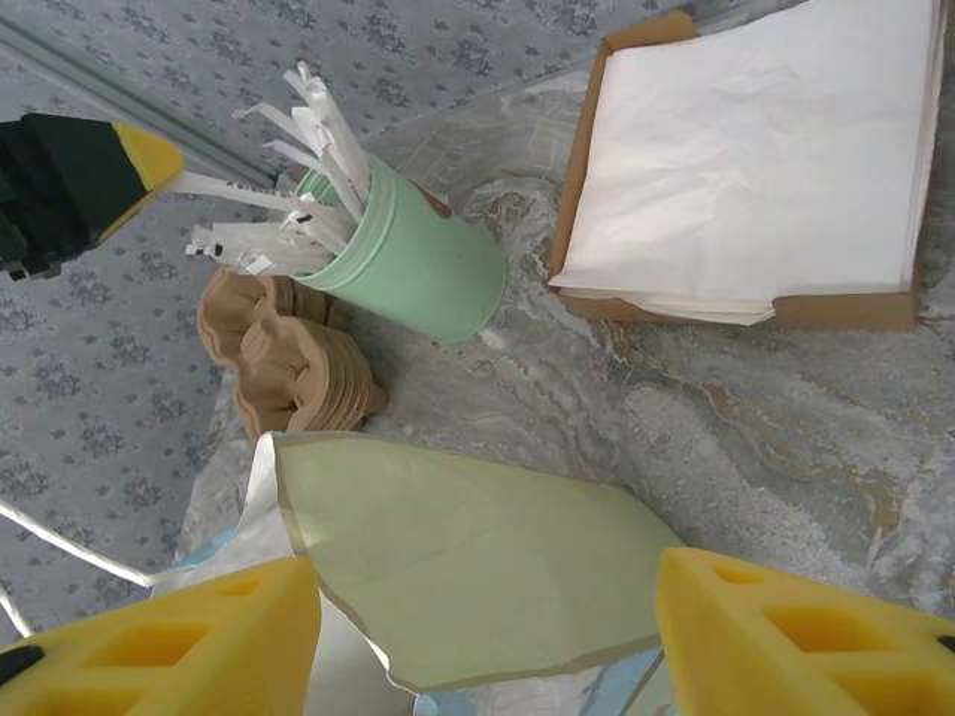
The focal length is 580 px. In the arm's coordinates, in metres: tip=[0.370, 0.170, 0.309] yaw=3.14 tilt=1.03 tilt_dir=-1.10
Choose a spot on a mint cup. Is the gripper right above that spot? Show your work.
Mint cup: pixel (417, 261)
Going straight down, the gripper lands at: (818, 601)
Offset right in the image ≈ -0.193 m
Offset up in the image ≈ 0.236 m
Image right, in the arm's axes = (cos(yaw), sin(yaw)) = (cos(3.14), sin(3.14)) = (-1.000, 0.002)
Image up, in the arm's axes = (-sin(yaw), cos(yaw)) = (-0.002, -1.000)
Move = offset right * image right + offset up * image up = -0.193 * (-1.000, 0.002) + 0.236 * (-0.002, -1.000) = (0.193, -0.236) m
Target = tip + move = (0.370, 0.170) + (0.193, -0.236) = (0.563, -0.066) m
Length of the move = sqrt(0.193^2 + (-0.236)^2) = 0.305 m
Lined up (within 0.02 m)? 0.305 >= 0.02, so no
